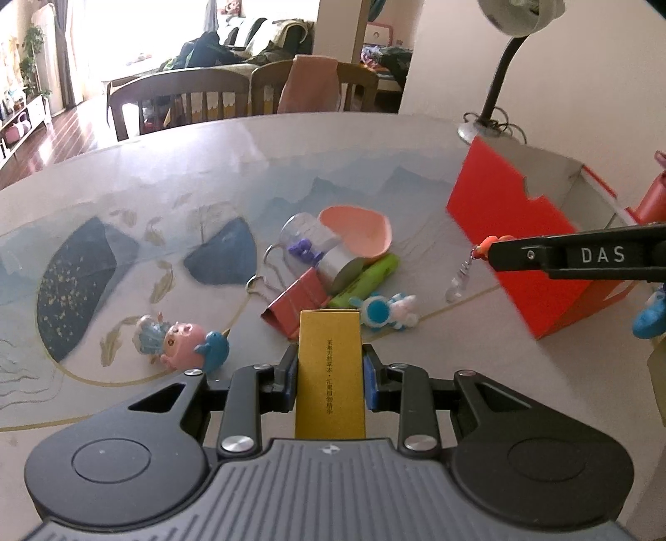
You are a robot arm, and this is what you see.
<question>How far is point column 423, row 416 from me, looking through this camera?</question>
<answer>7cm</answer>
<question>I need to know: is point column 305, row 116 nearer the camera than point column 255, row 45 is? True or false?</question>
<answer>true</answer>
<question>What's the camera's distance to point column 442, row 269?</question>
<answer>29cm</answer>
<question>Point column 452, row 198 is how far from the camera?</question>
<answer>35cm</answer>
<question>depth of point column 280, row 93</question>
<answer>85cm</answer>
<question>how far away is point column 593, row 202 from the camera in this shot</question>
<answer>35cm</answer>
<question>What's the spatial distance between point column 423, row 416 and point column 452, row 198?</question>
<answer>33cm</answer>
